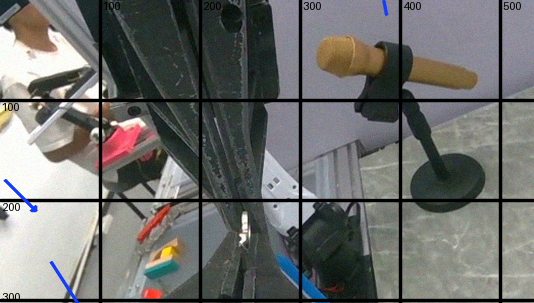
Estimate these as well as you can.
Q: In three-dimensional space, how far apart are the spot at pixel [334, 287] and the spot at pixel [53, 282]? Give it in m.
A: Somewhere around 2.46 m.
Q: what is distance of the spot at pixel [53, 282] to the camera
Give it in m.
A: 2.59 m.
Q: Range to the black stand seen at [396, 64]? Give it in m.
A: 0.55 m.
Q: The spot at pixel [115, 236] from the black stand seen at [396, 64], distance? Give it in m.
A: My estimate is 2.69 m.
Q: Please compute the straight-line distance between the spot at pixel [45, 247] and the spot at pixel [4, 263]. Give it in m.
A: Estimated: 0.28 m.
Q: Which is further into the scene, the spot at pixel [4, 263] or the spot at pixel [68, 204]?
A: Looks like the spot at pixel [68, 204].
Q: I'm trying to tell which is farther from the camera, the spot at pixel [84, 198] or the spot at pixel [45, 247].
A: That would be the spot at pixel [84, 198].
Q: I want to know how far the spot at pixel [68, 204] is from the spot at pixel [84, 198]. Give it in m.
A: Close to 0.16 m.
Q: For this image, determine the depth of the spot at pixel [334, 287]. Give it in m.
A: Close to 0.64 m.
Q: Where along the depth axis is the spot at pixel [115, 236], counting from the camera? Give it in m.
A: Somewhere near 2.88 m.
